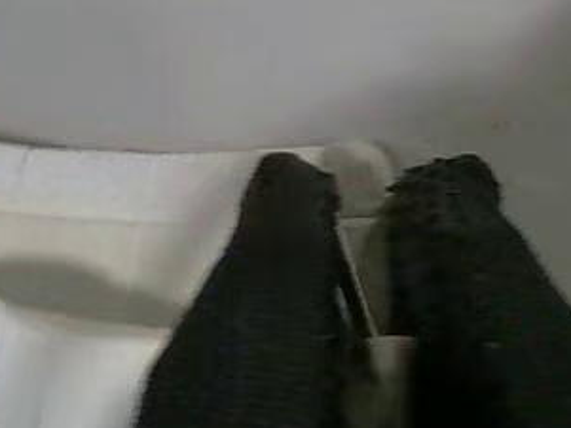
Of the point at [54, 112] and the point at [315, 328], the lower depth value goes to the point at [315, 328].
In this photo, of the point at [499, 292] and the point at [239, 38], the one closer to the camera is the point at [499, 292].
Relative to the camera, the point at [129, 23] sits at a depth of 13.8 cm.
